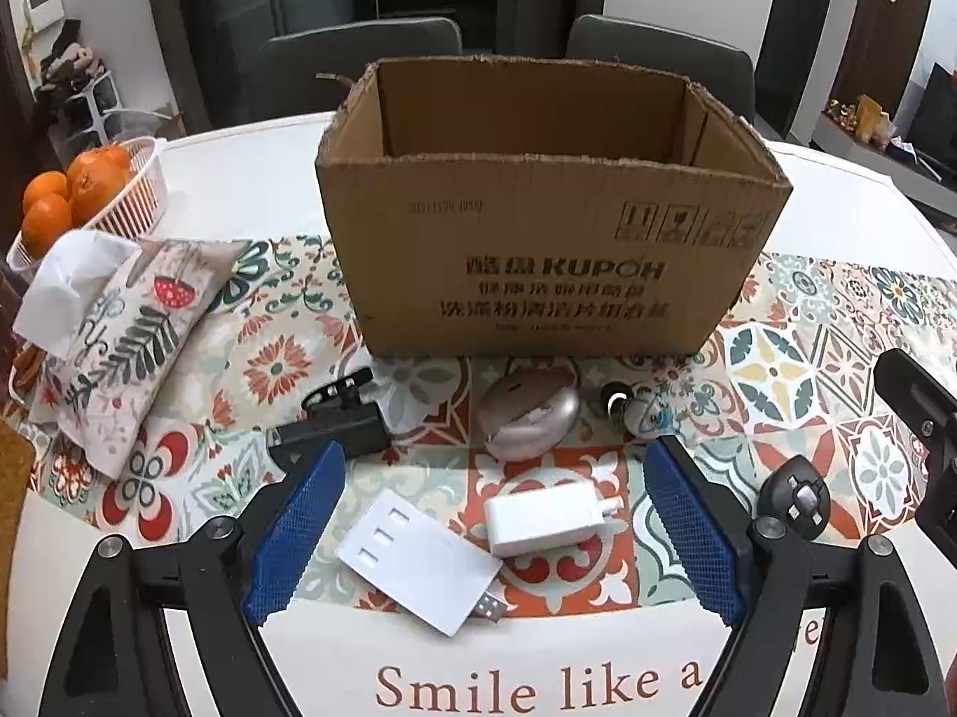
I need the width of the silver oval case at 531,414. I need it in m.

0.057 metres

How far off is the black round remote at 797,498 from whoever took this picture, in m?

0.192 metres

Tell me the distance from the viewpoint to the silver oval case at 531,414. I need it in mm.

226 millimetres

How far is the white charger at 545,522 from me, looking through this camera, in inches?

6.9 inches

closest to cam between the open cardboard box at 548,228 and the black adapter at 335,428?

The open cardboard box

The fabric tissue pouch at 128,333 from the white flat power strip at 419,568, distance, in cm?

25.3 centimetres

